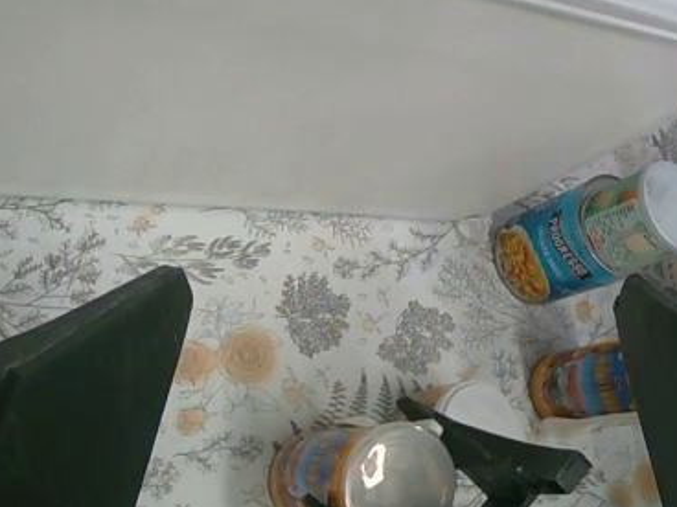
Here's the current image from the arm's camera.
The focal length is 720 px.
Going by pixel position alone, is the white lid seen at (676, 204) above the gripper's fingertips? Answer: Yes.
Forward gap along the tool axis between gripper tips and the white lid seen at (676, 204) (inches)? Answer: 9.4 inches more.
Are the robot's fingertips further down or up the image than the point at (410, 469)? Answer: In the image, the robot's fingertips appear further up.
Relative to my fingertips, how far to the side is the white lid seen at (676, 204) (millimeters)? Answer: It comes to 191 millimeters right.
